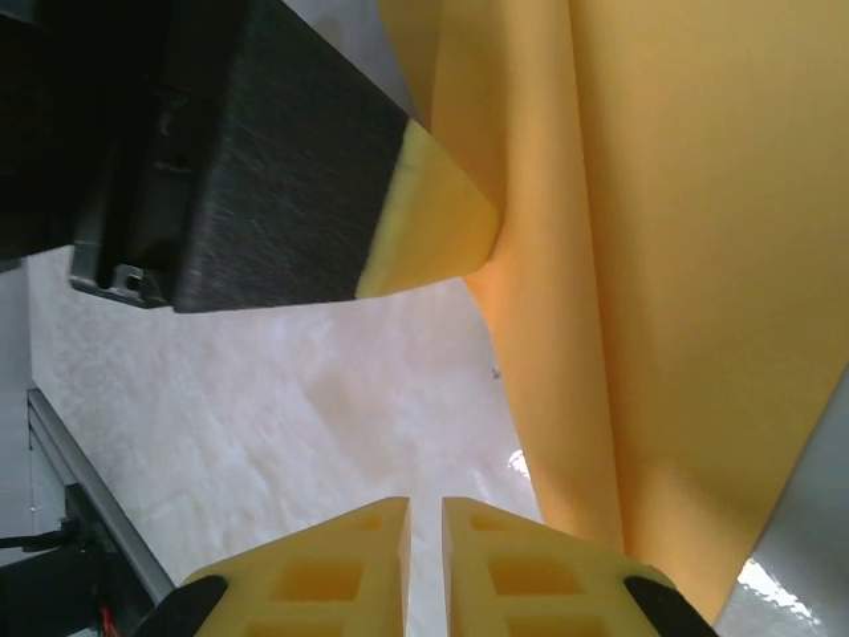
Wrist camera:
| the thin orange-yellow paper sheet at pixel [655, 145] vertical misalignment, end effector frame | Up by 6.0 centimeters. |
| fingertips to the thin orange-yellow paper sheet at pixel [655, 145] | 8.4 centimeters. |
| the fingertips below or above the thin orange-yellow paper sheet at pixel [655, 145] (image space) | Below. |
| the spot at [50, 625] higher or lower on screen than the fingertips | Lower. |
